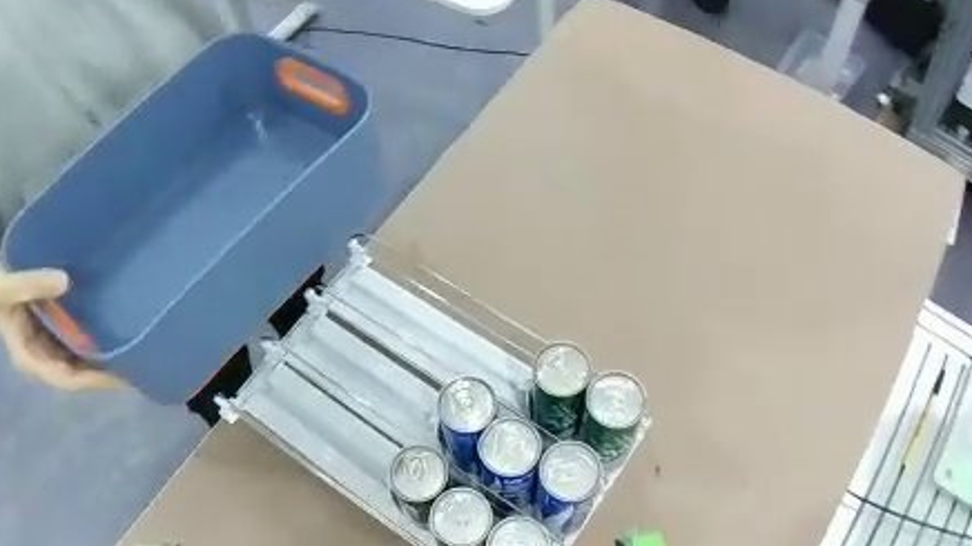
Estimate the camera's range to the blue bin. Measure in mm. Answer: 744 millimeters
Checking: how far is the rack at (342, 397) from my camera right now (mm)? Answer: 837 millimeters
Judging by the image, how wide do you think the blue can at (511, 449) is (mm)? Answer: 46 millimeters
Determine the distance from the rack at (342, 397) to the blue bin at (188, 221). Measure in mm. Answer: 245 millimeters
